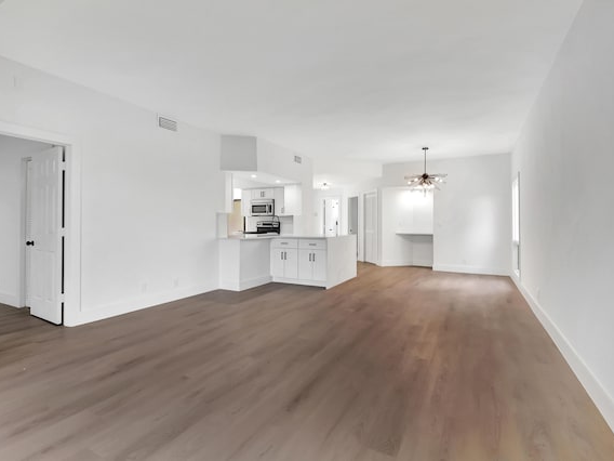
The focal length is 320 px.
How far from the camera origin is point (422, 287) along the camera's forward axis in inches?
243

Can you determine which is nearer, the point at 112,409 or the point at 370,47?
the point at 112,409

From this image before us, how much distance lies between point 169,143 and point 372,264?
21.6ft

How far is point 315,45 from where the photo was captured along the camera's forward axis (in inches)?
117

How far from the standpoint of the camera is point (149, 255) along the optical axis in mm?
4712

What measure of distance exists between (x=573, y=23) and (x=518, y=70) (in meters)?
0.88

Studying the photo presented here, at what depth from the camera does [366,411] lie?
2058 millimetres

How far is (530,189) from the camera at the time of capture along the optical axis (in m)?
4.53

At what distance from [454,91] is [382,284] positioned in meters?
3.87

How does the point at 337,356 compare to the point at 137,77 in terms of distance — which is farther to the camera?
the point at 137,77

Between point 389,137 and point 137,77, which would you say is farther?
point 389,137

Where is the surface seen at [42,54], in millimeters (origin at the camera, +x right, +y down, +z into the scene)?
(-2567, -1710, 3208)

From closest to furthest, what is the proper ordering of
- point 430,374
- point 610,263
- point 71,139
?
point 610,263, point 430,374, point 71,139

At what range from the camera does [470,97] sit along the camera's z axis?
4.10 metres

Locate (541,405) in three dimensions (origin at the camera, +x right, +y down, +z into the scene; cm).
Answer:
(158, 117, 210)

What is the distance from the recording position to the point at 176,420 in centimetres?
201

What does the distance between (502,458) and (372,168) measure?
7.75 metres

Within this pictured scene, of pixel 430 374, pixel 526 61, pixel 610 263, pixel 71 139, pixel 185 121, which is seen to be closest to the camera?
pixel 610 263

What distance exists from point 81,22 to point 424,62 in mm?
3075

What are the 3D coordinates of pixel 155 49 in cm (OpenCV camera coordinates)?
(-142, -170, 305)

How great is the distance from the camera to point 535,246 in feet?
13.6

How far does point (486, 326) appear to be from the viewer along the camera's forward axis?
3.77 meters

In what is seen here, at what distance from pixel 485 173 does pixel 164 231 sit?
7086mm
